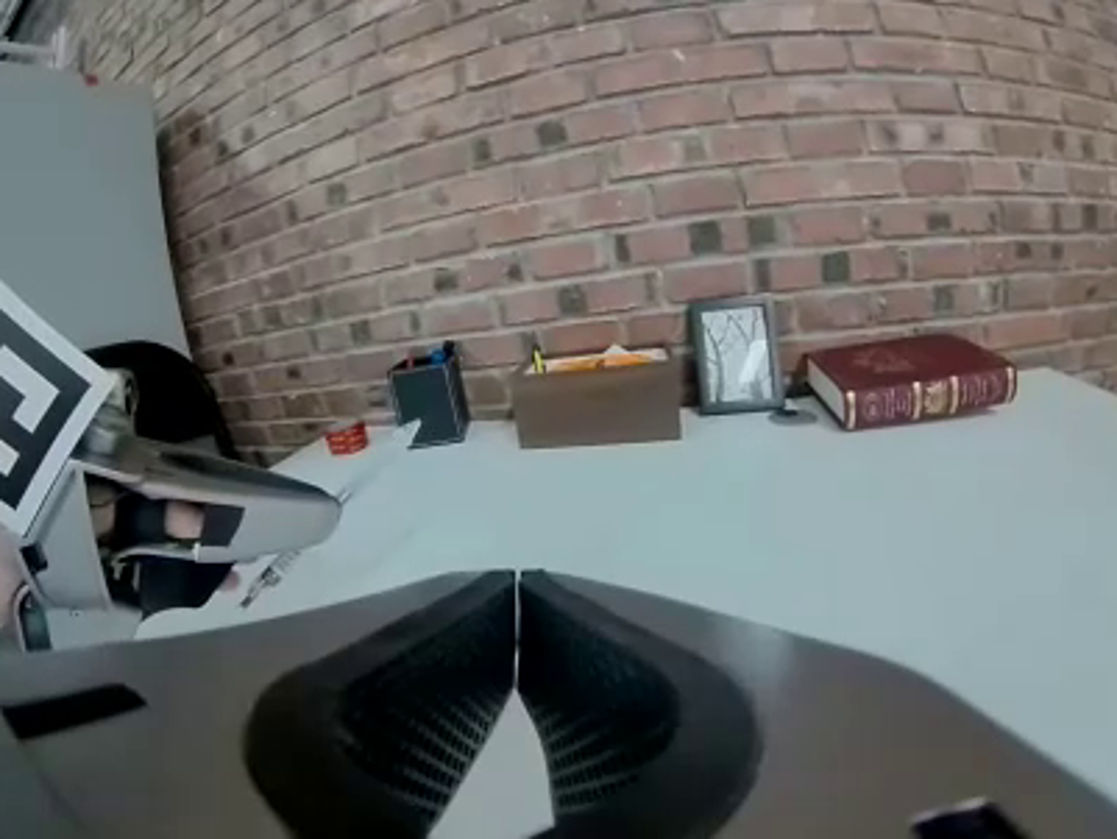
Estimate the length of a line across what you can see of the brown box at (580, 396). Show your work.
Physical size ≈ 19.6 cm
Edges: (514, 399), (681, 393)
Apparent size = √((681 - 514)² + (399 - 393)²) = 167 px
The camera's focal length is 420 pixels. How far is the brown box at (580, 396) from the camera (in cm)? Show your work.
Distance = focal length × physical size / apparent size = 420 × 19.6 / 167 = 49.3 cm
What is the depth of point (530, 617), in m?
0.097
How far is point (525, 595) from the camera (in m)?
0.099
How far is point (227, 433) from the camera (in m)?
0.733
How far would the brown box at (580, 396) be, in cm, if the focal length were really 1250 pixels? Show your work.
Distance = focal length × physical size / apparent size = 1250 × 19.6 / 167 = 146.7 cm
